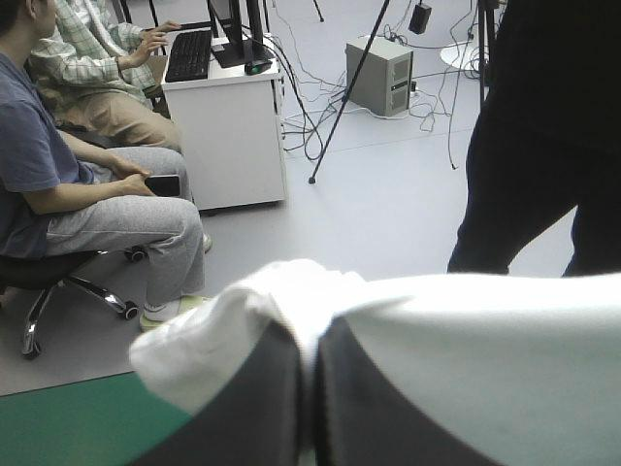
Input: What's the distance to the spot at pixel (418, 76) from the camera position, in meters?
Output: 2.949 meters
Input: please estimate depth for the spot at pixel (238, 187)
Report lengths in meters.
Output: 1.999 meters
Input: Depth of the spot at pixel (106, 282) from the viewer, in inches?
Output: 73.8 inches
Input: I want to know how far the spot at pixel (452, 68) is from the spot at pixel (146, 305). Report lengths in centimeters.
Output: 232.5 centimeters
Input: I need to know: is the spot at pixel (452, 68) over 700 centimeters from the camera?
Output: no
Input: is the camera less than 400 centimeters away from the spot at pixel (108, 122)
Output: yes
